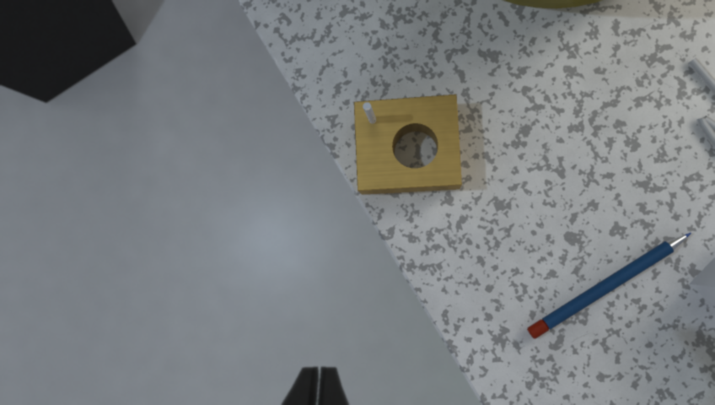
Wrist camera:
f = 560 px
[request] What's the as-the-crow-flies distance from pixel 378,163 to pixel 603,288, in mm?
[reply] around 169 millimeters
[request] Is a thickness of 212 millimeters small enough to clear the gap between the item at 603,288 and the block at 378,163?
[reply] no
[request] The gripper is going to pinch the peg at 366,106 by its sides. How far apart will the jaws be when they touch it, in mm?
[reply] around 5 millimeters
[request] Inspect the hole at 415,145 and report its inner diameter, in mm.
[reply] around 30 millimeters
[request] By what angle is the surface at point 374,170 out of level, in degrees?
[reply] around 0°
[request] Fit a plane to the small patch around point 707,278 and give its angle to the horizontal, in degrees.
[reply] around 90°
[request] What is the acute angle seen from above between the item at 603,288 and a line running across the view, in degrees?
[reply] around 33°
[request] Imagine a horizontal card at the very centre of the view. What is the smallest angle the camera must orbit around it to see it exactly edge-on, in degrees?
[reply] around 81°
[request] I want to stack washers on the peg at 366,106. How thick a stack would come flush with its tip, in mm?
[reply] around 36 millimeters
